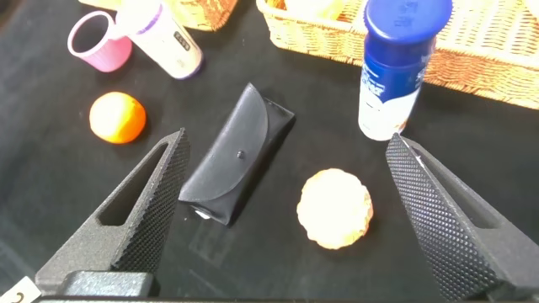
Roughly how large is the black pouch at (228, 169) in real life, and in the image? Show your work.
True span ≈ 16.8 cm
Edge pixels: (202, 212), (272, 102)
Apparent span = sqrt((272 - 202)^2 + (212 - 102)^2) = 130 px
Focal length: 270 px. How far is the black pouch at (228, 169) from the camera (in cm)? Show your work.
Distance from the camera = focal length * true span / apparent span = 270 * 16.8 / 130 = 34.9 cm
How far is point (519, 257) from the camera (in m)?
0.070
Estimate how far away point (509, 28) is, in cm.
30.4
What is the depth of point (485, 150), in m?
0.270
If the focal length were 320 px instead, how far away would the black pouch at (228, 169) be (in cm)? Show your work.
Distance from the camera = focal length * true span / apparent span = 320 * 16.8 / 130 = 41.4 cm
